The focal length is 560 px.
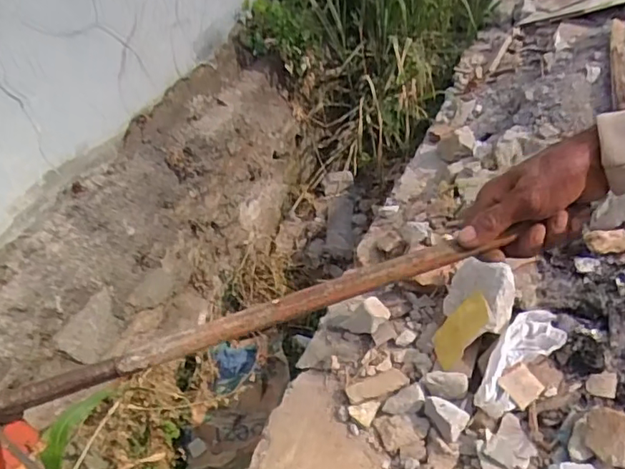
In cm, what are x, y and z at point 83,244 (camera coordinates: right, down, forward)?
(-69.9, 3.6, 174.3)

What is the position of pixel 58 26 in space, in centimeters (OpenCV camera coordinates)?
(-69.5, -56.8, 162.8)

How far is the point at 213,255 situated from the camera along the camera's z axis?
7.396ft

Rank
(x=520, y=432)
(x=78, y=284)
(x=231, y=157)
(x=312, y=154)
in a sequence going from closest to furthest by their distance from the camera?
(x=520, y=432) < (x=78, y=284) < (x=231, y=157) < (x=312, y=154)

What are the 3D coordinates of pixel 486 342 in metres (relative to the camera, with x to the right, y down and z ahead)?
(0.492, 0.306, 1.529)

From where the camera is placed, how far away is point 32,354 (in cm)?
157.8

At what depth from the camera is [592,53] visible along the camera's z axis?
2.392 m

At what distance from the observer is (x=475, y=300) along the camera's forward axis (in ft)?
4.954

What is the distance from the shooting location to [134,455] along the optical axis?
1726 millimetres

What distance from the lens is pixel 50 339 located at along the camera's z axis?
5.330 ft

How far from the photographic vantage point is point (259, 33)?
2402mm

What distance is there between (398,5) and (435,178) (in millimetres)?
1023

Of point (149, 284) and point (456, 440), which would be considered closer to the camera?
point (456, 440)

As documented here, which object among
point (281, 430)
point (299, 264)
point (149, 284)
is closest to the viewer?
point (281, 430)

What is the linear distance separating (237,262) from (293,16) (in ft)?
3.547

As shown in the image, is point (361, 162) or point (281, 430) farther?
point (361, 162)

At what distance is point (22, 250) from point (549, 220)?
153.9cm

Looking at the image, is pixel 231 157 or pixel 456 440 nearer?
pixel 456 440

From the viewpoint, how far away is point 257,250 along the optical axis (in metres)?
2.532

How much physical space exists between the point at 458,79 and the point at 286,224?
1.111m

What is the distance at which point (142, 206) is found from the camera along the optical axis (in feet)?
6.290

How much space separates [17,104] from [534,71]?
2.090 m

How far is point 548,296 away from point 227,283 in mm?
1308
